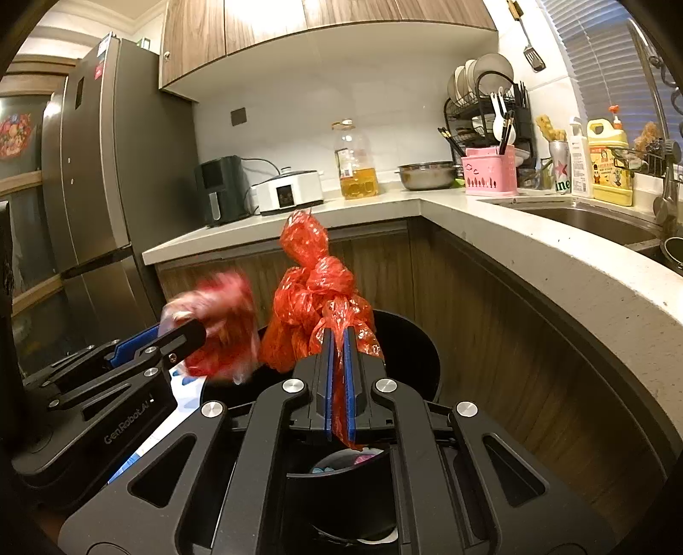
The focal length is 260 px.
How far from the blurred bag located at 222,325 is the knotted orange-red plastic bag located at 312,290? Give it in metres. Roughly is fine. Measured in 3D, the distance from the knotted orange-red plastic bag located at 312,290 to the blurred bag located at 222,325 is 0.07 m.
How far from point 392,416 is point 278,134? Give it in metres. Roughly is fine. Measured in 3D, the distance from point 278,134 to point 392,416 is 1.34 m.
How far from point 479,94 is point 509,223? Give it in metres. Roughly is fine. Measured in 3D, the distance from point 509,223 to point 479,94 is 0.80 m.
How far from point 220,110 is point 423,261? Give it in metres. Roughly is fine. Measured in 3D, the distance from point 423,261 to point 220,110 is 1.28 m.
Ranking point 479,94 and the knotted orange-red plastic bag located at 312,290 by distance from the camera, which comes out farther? Between point 479,94 and the knotted orange-red plastic bag located at 312,290, the more distant from the lens is point 479,94.
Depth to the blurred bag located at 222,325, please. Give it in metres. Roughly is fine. Looking through the camera, the blurred bag located at 222,325 is about 0.16 m away.
